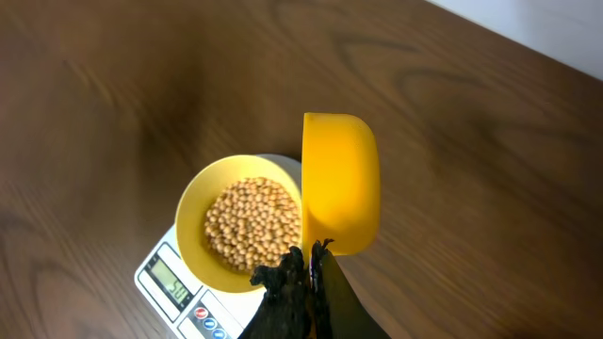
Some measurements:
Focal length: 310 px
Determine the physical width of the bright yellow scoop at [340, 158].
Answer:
Width-wise, the bright yellow scoop at [340, 158] comes in at 3.0 cm.
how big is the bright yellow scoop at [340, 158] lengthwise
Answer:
A ruler laid along the bright yellow scoop at [340, 158] would read about 5.7 cm.
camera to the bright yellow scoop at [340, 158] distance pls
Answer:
The bright yellow scoop at [340, 158] is at a depth of 11.5 cm.
